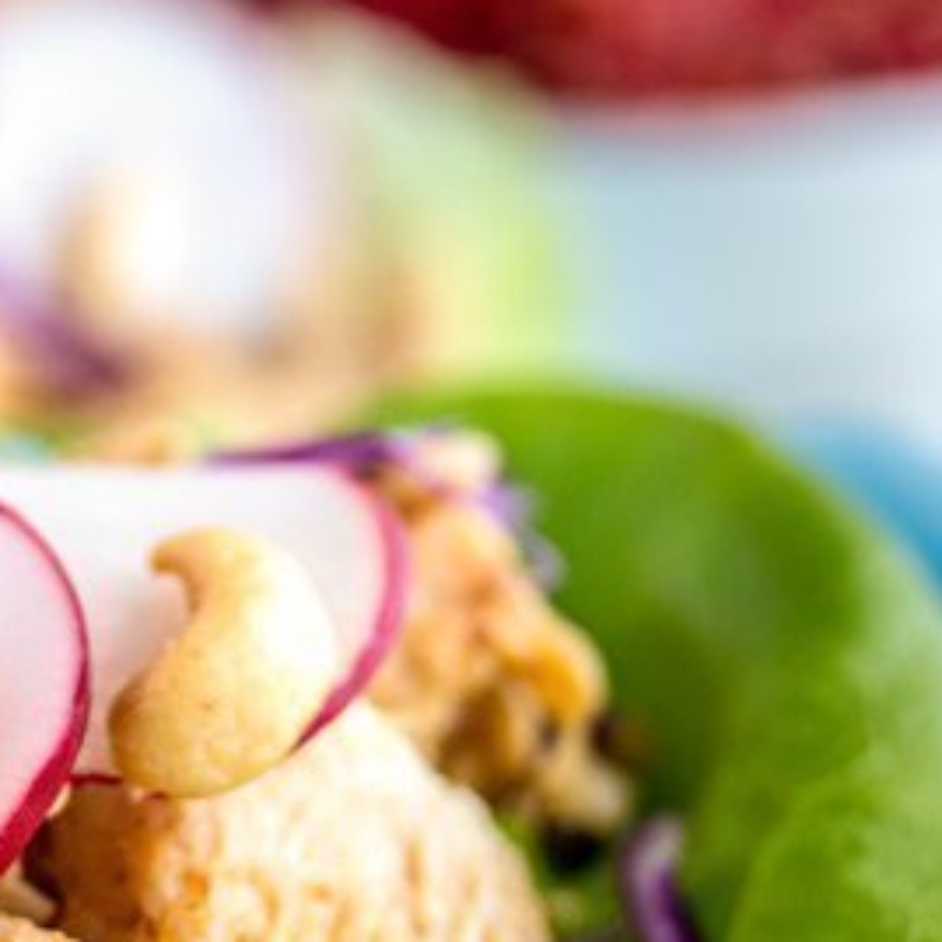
What's the grasp width for the shredded red cabbage at [428, 474]?
0.5 cm
I'd like the distance from the camera to the shredded red cabbage at [428, 474].
40.3 cm
